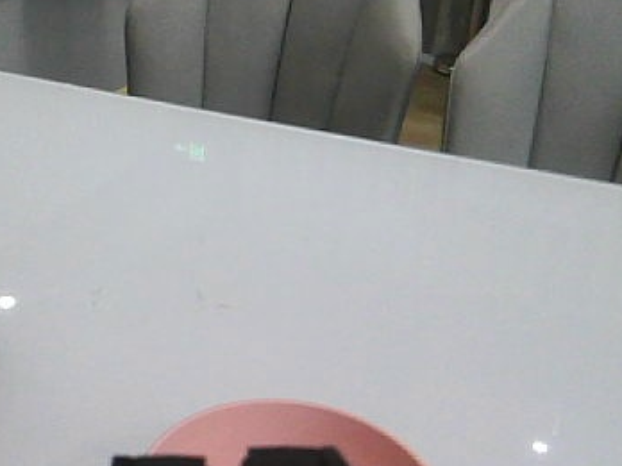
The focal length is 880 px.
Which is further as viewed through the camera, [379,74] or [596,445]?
[379,74]

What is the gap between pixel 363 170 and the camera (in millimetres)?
877

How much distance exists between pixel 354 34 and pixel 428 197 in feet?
1.878

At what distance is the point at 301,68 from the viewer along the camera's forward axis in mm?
1404

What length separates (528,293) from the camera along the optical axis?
0.684m

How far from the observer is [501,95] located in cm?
124.2

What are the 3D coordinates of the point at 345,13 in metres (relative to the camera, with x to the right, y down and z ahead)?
(0.049, -0.327, 1.351)

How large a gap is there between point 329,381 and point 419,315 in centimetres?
11.1

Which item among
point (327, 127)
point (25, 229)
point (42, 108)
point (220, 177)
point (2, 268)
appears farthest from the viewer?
point (327, 127)

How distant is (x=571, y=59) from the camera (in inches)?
49.47

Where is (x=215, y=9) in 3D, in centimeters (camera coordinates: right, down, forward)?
(-15.1, -35.1, 139.9)

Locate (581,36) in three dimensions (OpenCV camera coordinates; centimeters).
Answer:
(35.7, -26.1, 125.3)

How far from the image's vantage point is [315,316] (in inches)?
24.52

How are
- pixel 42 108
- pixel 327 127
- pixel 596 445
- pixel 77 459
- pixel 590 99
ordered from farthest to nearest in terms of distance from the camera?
pixel 327 127 → pixel 590 99 → pixel 42 108 → pixel 596 445 → pixel 77 459

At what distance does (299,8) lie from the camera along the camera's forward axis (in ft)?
4.579

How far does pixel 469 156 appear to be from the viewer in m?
1.250

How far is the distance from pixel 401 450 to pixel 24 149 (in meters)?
0.575

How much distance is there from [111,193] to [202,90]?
68.0 cm

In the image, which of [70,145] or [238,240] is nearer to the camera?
[238,240]

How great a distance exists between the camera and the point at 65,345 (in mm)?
556

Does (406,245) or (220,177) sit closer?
(406,245)

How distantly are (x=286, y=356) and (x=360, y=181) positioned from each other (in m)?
0.312

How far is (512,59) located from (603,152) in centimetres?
18.5
